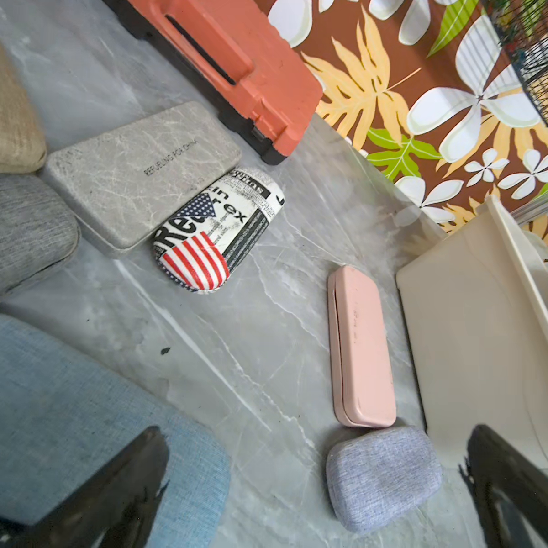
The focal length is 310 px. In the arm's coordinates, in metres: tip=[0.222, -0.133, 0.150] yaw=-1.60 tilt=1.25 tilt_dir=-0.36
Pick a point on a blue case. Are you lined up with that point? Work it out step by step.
Blue case: at (22, 408)
Spot straight below the gripper: (145, 480)
Offset right in the picture: about -0.069 m
Offset up in the picture: about 0.018 m
Picture right, in the arm's axes = (cos(yaw), sin(yaw)) = (cos(-1.60), sin(-1.60)) = (-0.029, -1.000)
Picture up, in the arm's axes = (-sin(yaw), cos(yaw)) = (1.000, -0.029)
Move = offset right * picture right + offset up * picture up = -0.069 * (-0.029, -1.000) + 0.018 * (1.000, -0.029) = (0.020, 0.068) m
New position = tip + move = (0.222, -0.133) + (0.020, 0.068) = (0.242, -0.065) m
Distance to move = sqrt(0.020^2 + 0.068^2) = 0.071 m
Lined up (within 0.02 m)? 0.071 >= 0.02, so no
